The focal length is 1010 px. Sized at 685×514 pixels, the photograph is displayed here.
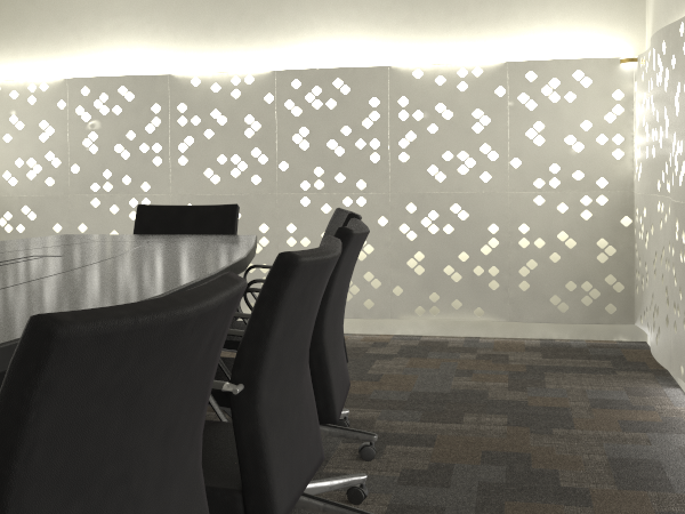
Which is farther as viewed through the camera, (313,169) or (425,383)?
(313,169)

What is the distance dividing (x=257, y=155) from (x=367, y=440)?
2.66 m

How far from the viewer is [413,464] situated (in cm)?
309

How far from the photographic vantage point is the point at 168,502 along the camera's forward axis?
1199mm

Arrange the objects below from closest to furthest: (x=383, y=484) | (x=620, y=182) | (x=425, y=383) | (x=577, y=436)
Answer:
(x=383, y=484)
(x=577, y=436)
(x=425, y=383)
(x=620, y=182)

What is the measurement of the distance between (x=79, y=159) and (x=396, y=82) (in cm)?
180

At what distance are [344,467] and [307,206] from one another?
2.46 metres

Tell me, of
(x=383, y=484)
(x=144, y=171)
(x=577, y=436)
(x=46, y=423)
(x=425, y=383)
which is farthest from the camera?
(x=144, y=171)

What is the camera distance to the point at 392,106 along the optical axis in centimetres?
521

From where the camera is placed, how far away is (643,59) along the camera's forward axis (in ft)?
15.7

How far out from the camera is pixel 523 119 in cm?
510

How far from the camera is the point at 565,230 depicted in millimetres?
5127

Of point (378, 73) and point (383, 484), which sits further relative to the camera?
point (378, 73)

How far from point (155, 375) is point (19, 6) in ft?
16.7

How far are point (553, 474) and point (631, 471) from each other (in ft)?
0.77

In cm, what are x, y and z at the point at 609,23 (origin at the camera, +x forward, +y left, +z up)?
(513, -133, 117)

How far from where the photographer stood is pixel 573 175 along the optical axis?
523 centimetres

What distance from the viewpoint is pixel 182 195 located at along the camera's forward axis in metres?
5.42

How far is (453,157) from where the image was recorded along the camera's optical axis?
517 cm

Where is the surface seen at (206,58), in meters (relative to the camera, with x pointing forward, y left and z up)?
(5.49, 0.75, 1.09)

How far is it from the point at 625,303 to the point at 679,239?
60.6 inches

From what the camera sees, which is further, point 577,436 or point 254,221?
point 254,221

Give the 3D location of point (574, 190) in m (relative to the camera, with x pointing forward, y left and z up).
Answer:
(5.12, -1.15, 0.33)
